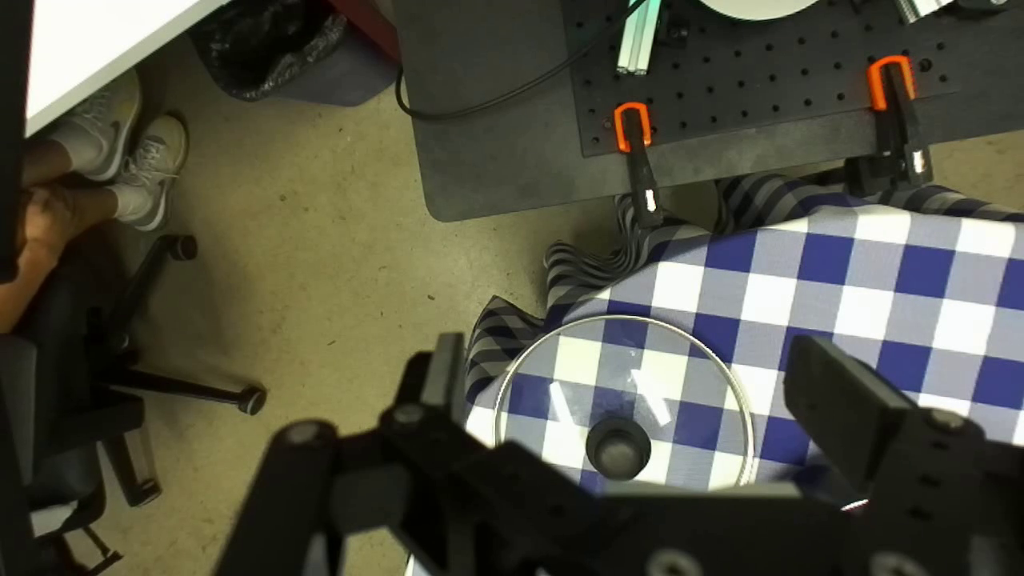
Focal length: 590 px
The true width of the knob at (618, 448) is 6.2 cm.
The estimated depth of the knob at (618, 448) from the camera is 53.4 cm.
